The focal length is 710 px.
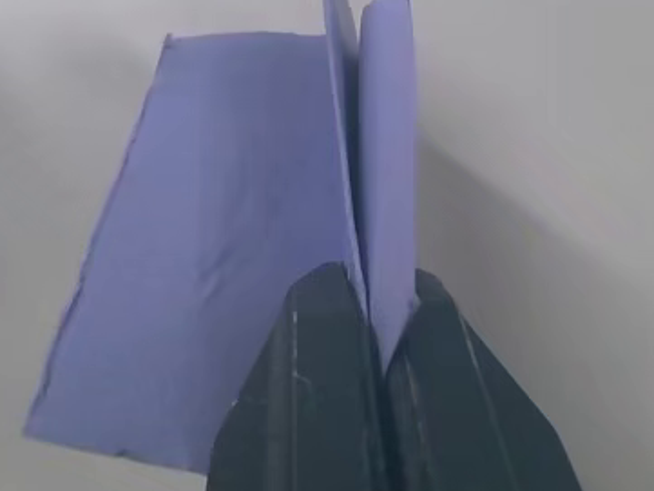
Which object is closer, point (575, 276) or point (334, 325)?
point (334, 325)

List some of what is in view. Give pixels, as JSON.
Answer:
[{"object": "thin upright keel", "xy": [354, 102]}]

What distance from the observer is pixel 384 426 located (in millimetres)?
69

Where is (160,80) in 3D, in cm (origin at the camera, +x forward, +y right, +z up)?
(16.1, -3.9, 3.8)

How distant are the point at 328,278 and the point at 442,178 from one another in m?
0.093

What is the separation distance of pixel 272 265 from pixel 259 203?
1.1cm

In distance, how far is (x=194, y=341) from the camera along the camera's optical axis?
108 millimetres

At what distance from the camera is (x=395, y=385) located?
7.0 cm

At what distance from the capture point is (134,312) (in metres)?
0.117

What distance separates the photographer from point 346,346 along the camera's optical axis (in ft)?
0.234

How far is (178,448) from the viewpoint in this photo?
0.106 metres

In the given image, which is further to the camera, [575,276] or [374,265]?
[575,276]

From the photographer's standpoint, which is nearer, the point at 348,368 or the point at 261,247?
the point at 348,368

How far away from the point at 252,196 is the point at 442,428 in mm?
60

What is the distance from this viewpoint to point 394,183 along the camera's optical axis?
0.084 metres

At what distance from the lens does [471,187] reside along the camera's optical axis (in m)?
0.166

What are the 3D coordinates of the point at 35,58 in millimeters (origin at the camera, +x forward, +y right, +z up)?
(249, -106, 68)
